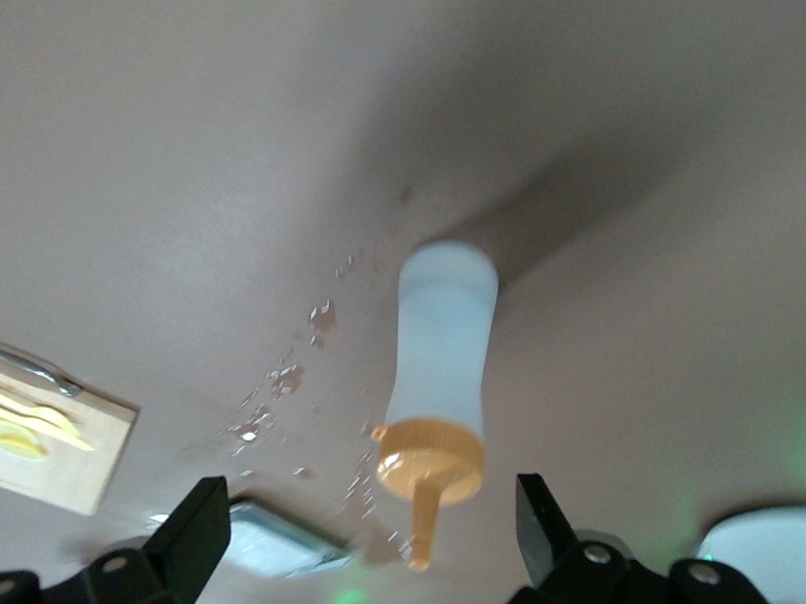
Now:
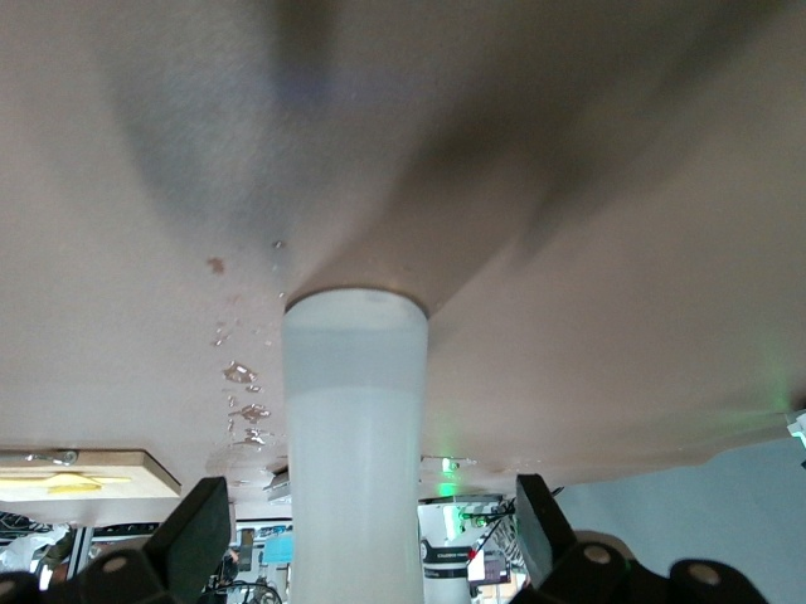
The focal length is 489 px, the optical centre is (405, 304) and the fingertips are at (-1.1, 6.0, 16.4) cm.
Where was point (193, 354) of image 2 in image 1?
[311, 277]
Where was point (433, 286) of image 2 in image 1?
[512, 261]
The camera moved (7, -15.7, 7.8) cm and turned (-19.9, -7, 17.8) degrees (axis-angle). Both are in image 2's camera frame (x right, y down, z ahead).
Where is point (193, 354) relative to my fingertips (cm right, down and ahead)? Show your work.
In image 1: (311, 277)
Lens distortion: small
With the camera's turn undone = (311, 277) rotated by (19.9, 7, -17.8) degrees = (336, 124)
Shift in y = 124 - 354 = -230 px
Pixels from centre = 124 - 304 = -180 px
Depth = (focal length · move down - pixels from centre · move ahead) / shift = (489 · (-15.7) - (-180) · 7.8) / (-230) = (-7677.3 - (-1404)) / (-230) = -6273.3 / (-230) = 27.3 cm
Right of the camera ≈ -12.0 cm
Down from the camera ≈ 2.8 cm
Offset = (right, down, depth) - fingertips = (-12.0, 2.8, 27.3) - (-1.1, 6.0, 16.4) = (-10.9, -3.2, 10.9) cm
Between the fingers? no
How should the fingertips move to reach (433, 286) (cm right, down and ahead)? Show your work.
In image 1: (512, 261)
Lens distortion: small
With the camera's turn undone = (512, 261) rotated by (19.9, 7, -17.8) degrees = (542, 27)
Shift in y = 27 - 286 = -259 px
Pixels from centre = 27 - 304 = -277 px
Depth = (focal length · move down - pixels from centre · move ahead) / shift = (489 · (-15.7) - (-277) · 7.8) / (-259) = (-7677.3 - (-2160.6)) / (-259) = -5516.7 / (-259) = 21.3 cm
Right of the camera = (x - centre x) · depth / focal length = (433 - 405) · 21.3 / 489 = 1.2 cm
Down from the camera = (y - centre y) · depth / focal length = (286 - 304) · 21.3 / 489 = -0.8 cm
Offset = (right, down, depth) - fingertips = (1.2, -0.8, 21.3) - (-1.1, 6.0, 16.4) = (2.3, -6.8, 4.9) cm
Between the fingers? no
